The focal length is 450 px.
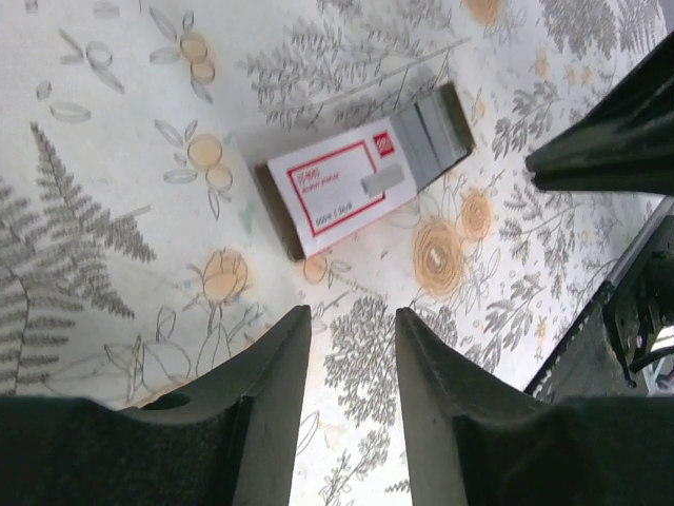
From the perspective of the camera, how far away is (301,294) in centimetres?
18.1

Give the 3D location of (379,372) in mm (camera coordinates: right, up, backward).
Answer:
(19, -54, -203)

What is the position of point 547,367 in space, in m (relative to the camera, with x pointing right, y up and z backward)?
(0.140, -0.076, -0.292)

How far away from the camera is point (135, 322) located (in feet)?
0.471

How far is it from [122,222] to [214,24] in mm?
80

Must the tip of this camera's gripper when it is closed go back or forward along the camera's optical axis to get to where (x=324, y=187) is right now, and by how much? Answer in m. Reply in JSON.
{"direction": "forward", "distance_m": 0.028}

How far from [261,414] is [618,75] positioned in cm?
46.3

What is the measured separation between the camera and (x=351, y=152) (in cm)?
18.6

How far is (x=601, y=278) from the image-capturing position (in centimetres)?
35.2

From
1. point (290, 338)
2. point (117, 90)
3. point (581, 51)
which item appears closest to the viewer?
point (290, 338)

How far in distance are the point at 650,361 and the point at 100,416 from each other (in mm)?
451

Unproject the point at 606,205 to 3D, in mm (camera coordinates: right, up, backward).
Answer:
(225, 40, -365)

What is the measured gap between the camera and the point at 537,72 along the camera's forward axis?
12.13 inches

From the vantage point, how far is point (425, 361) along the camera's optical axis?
95 millimetres

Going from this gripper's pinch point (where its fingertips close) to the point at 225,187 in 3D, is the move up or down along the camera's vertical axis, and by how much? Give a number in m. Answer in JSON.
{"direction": "up", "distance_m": 0.044}

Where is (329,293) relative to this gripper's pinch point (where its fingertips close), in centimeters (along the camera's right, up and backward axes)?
(-0.9, 0.3, -4.0)

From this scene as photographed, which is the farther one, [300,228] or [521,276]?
[521,276]

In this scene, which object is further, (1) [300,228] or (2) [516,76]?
(2) [516,76]

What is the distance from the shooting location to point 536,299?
0.948 ft

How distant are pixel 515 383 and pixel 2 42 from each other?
280 mm

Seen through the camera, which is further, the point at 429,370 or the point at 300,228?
the point at 300,228

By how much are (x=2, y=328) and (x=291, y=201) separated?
0.094 meters

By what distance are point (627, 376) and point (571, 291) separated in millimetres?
108

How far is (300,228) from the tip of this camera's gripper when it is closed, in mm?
41

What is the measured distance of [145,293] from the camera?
0.479ft

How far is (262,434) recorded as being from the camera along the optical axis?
7.8cm

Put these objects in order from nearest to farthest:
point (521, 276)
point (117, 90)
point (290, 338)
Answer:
point (290, 338) < point (117, 90) < point (521, 276)
